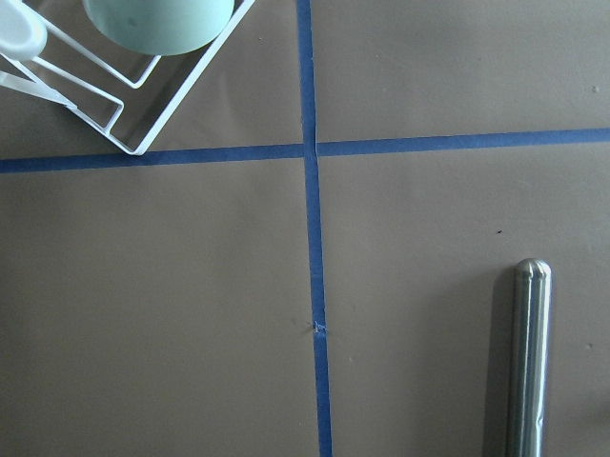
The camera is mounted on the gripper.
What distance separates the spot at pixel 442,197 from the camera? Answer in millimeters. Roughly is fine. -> Estimated at 323 millimeters.
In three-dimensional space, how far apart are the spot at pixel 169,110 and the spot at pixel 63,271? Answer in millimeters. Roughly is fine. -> approx 143 millimeters
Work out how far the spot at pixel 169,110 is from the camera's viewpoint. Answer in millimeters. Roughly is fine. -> Roughly 312 millimeters.
